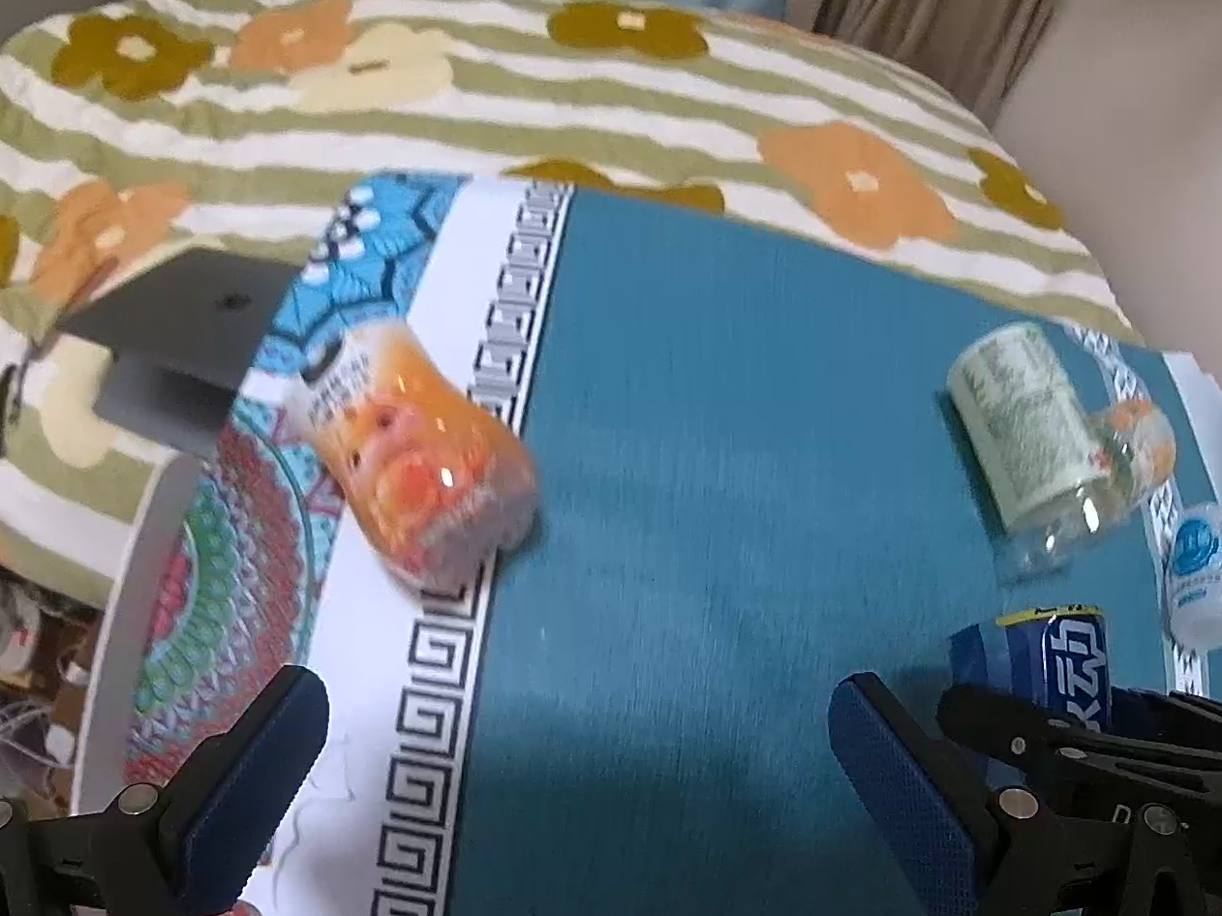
- what depth is the flowered bedspread located at (490, 85) at
a. 12 inches
b. 115 inches
c. 26 inches
d. 54 inches
- c.
- The orange-labelled cup located at (417, 473) less wide than 1.2 inches?
a. Yes
b. No
- b.
- closest to cam between the orange-labelled cup located at (417, 473) and the grey laptop located at (190, 347)?
a. the orange-labelled cup
b. the grey laptop
- a.
